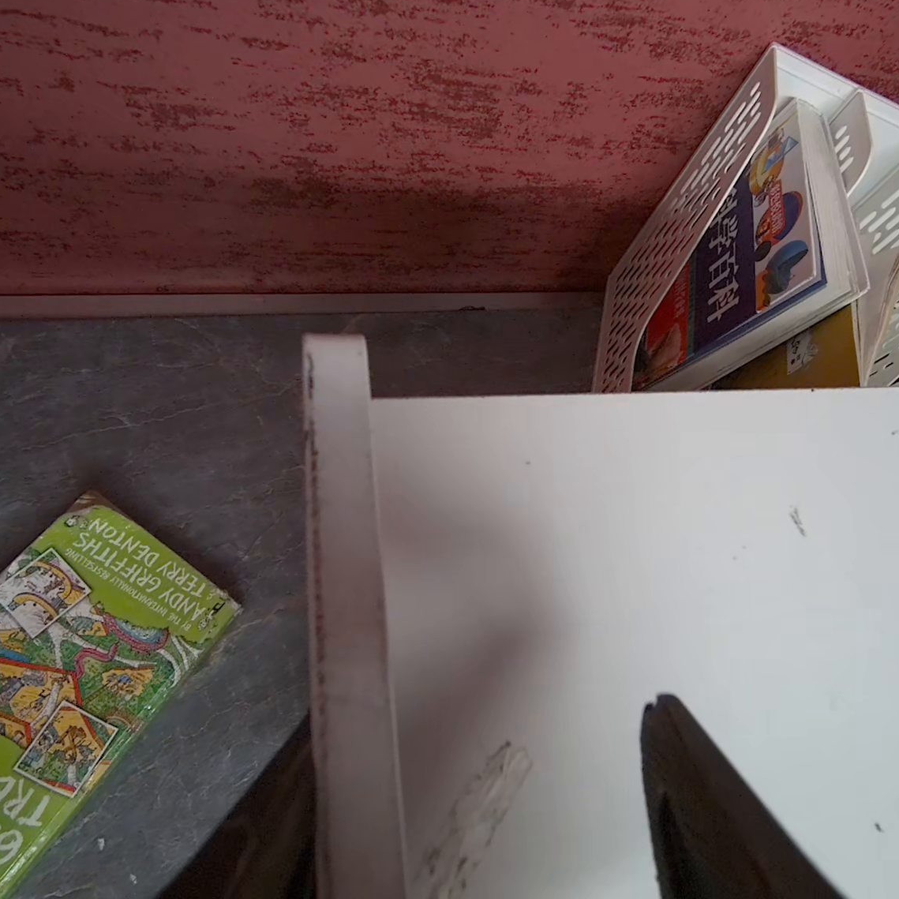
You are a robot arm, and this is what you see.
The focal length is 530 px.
Operator: would the top board at (812, 608) travel farther from the camera or closer to it on its way to the green book at (14, 691)? Format: JSON
Robot: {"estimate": "farther"}
Operator: The top board at (812, 608): which way does the green book at (14, 691) have to move to get there, right or left? Format: JSON
Robot: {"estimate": "right"}
